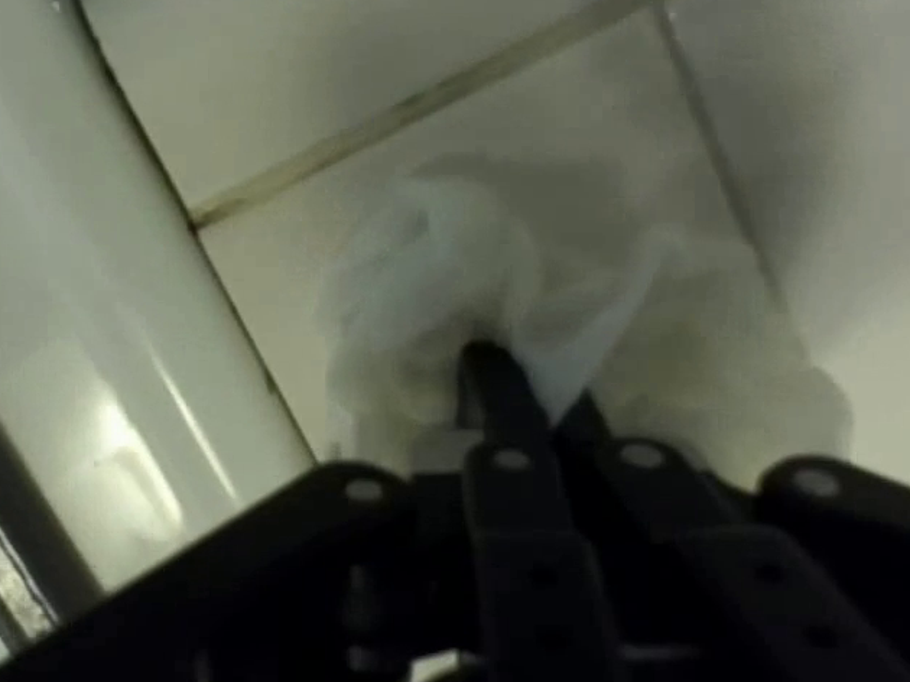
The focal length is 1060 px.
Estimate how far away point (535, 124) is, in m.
0.165
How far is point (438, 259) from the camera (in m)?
0.163
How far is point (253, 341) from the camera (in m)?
0.172
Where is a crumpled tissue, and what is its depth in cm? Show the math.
Location: (432, 281)
Edges: (319, 310), (793, 324)
Size in pixels = sqrt((793 - 319)^2 + (324 - 310)^2) = 474 px
Real size: about 7.7 cm
Depth = focal length * real size / size in pixels = 1060 * 7.7 / 474 = 17.2 cm
